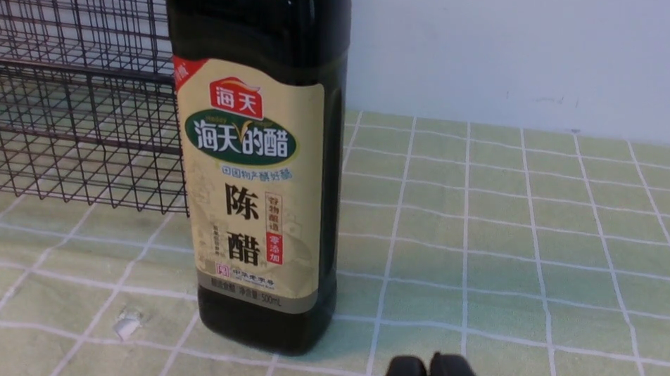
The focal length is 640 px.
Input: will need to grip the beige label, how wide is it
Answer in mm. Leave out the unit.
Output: 63
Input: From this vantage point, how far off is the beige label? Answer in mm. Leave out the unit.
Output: 258
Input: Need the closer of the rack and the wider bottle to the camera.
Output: wider bottle
